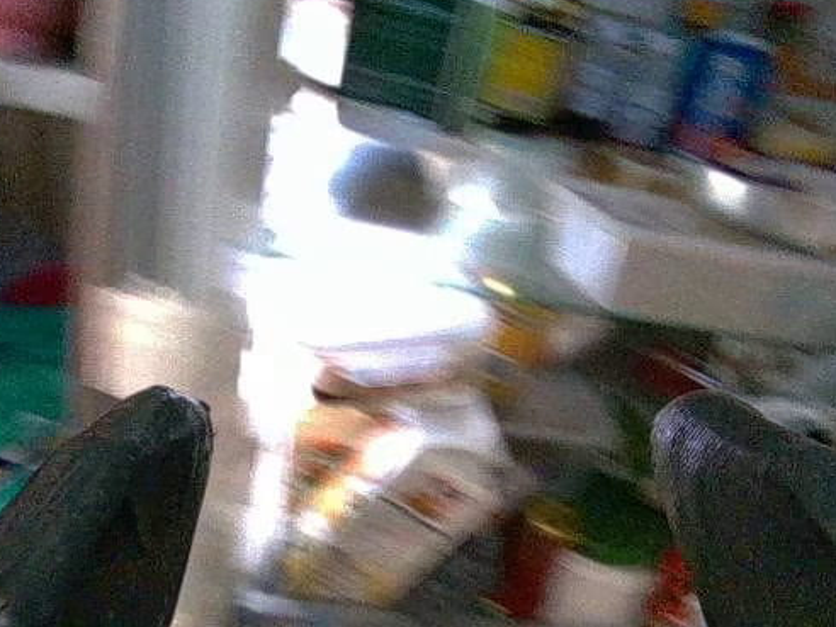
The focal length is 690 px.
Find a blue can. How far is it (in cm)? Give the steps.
Location: (724, 94)
Edge pixels: (683, 82), (762, 108)
Span in the image = √((762 - 683)² + (108 - 82)²) = 83 px
Actual span ≈ 6.9 cm
Depth = focal length · actual span / span in the image = 690 · 6.9 / 83 = 57.4 cm
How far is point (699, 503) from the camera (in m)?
0.088
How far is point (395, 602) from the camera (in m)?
0.499
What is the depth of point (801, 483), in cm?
7.0
